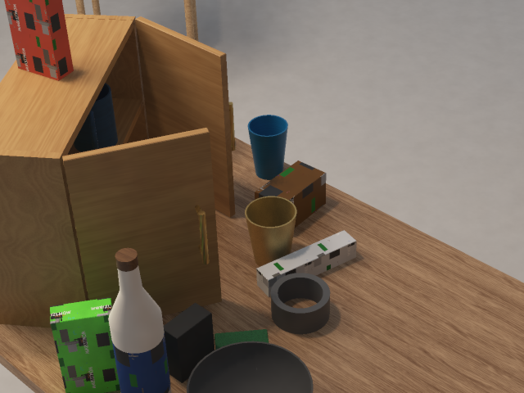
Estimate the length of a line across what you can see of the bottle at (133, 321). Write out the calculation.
True size ≈ 7.2 cm
Endpoints: (110, 325), (161, 318)
Size in the image = sqrt((161 - 110)^2 + (325 - 318)^2) = 51 px
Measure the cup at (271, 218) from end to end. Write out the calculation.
True size ≈ 11.2 cm
Endpoints: (267, 197), (280, 257)
Size in the image = sqrt((280 - 267)^2 + (257 - 197)^2) = 61 px
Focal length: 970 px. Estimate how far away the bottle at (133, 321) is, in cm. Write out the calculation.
Depth = focal length * true size / size in the image = 970 * 7.2 / 51 = 136.9 cm
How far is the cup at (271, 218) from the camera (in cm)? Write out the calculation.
Depth = focal length * true size / size in the image = 970 * 11.2 / 61 = 178.1 cm
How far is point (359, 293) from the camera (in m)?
1.685
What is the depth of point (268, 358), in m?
1.511
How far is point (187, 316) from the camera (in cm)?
150.9
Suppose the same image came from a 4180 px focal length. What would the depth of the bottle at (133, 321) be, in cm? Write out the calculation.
Depth = focal length * true size / size in the image = 4180 * 7.2 / 51 = 590.1 cm
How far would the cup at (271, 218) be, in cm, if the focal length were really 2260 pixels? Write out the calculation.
Depth = focal length * true size / size in the image = 2260 * 11.2 / 61 = 415.0 cm
